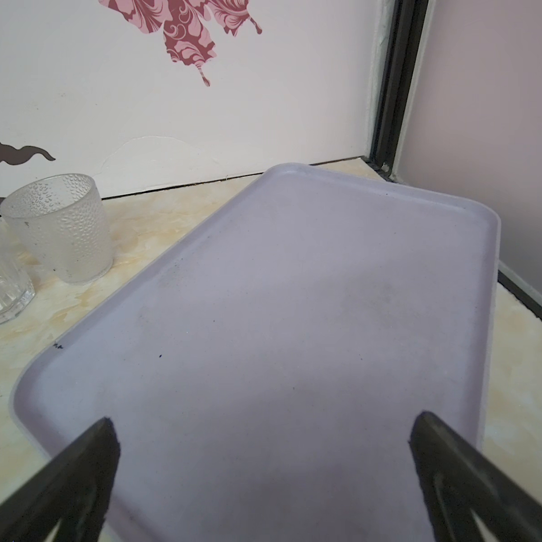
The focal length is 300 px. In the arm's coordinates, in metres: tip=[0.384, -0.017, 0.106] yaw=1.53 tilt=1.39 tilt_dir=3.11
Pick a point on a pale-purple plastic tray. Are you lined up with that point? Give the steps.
Pale-purple plastic tray: at (263, 362)
Going straight down, the gripper lands at: (275, 524)
Gap right in the picture ≈ -0.005 m
Gap up in the picture ≈ 0.085 m
Picture right, in the arm's axes = (cos(yaw), sin(yaw)) = (cos(1.53), sin(1.53)) = (0.041, 0.999)
Picture up, in the arm's axes = (-sin(yaw), cos(yaw)) = (-0.999, 0.041)
Move = gap right · picture right + gap up · picture up = -0.005 · (0.041, 0.999) + 0.085 · (-0.999, 0.041) = (-0.085, -0.002) m
New position = tip + move = (0.384, -0.017) + (-0.085, -0.002) = (0.299, -0.019) m
Length of the move = √((-0.085)² + (-0.002)²) = 0.085 m
Lined up (within 0.02 m)? 0.085 ≥ 0.02, so no
